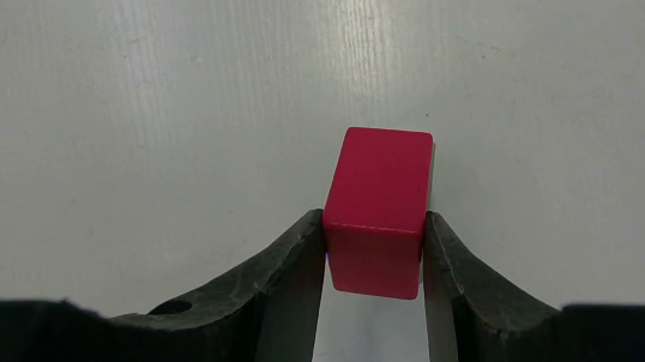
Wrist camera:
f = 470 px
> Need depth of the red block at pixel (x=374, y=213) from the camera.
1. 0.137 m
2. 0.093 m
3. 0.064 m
1
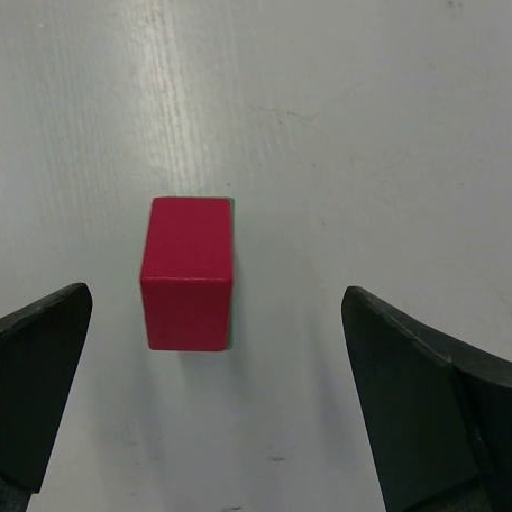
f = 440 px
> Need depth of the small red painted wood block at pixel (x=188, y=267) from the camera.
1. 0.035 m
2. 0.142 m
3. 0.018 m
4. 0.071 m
2
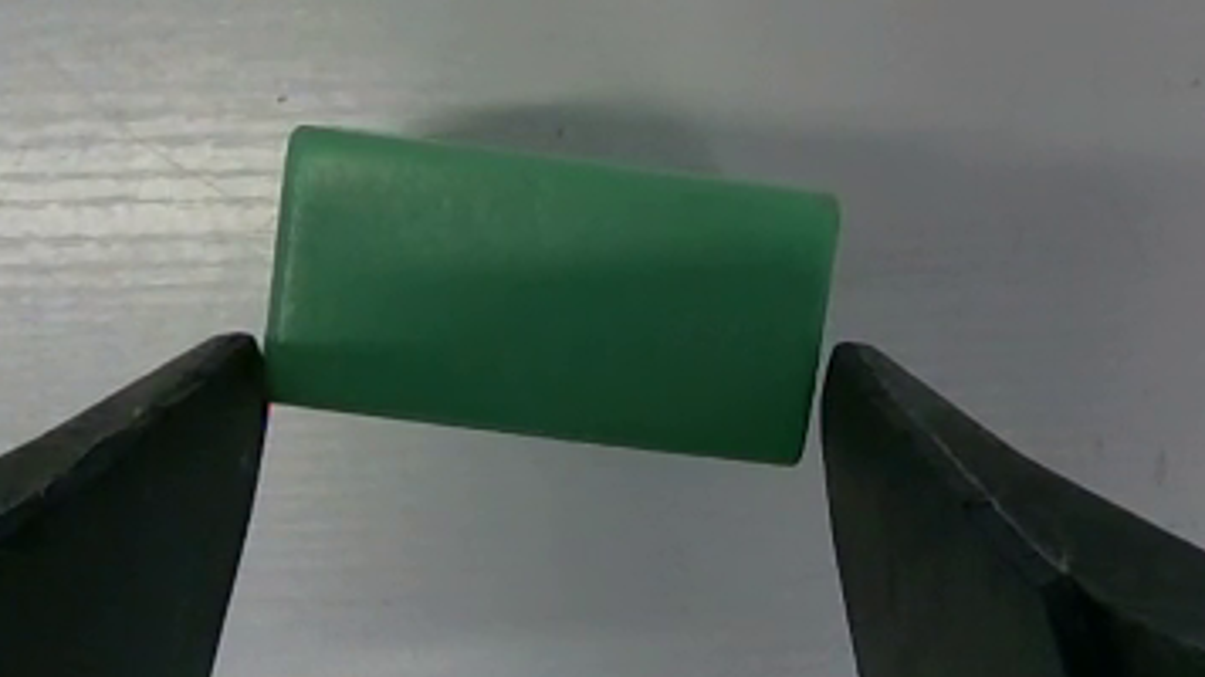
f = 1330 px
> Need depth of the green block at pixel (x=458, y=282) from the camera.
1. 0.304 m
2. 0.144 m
2
